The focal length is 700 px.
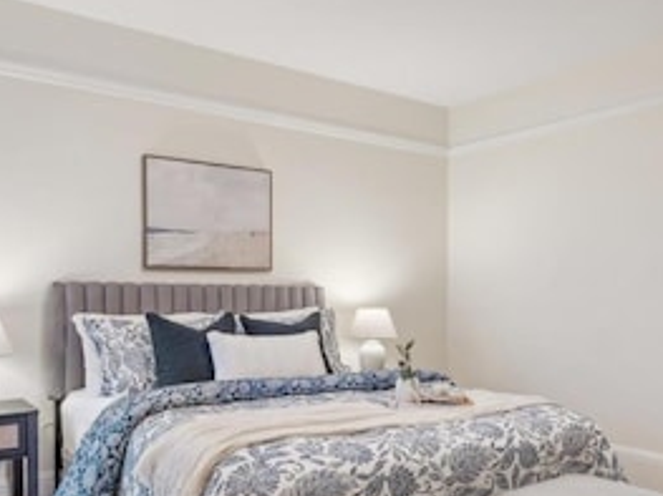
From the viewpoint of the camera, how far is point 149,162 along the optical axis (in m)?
4.11

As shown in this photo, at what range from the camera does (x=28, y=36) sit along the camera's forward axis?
149 inches

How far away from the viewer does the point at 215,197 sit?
432 centimetres

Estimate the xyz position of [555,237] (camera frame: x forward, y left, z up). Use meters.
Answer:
(4.47, -1.48, 0.06)

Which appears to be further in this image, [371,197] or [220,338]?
[371,197]

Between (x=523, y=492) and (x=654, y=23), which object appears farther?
(x=654, y=23)

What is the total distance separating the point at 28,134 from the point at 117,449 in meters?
1.92

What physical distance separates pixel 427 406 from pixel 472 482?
50 cm

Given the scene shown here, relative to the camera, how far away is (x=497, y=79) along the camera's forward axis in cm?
472

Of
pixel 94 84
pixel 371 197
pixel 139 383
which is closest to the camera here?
pixel 139 383

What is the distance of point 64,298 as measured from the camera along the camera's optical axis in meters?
3.72

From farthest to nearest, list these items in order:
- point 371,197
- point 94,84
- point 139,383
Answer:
point 371,197, point 94,84, point 139,383

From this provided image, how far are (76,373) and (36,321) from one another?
35cm

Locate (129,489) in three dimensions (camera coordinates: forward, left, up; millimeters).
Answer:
(2473, 701, -859)

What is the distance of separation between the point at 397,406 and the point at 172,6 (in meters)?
2.36

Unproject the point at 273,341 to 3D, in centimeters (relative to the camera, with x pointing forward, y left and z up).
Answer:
(353, 28, -48)

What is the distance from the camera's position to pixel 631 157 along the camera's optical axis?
406 centimetres

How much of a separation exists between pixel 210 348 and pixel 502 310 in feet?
7.47

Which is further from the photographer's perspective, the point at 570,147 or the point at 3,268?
the point at 570,147

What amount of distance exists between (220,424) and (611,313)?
274cm

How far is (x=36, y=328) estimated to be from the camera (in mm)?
3721

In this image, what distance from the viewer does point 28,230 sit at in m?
3.74

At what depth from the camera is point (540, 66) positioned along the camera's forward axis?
4.45 m
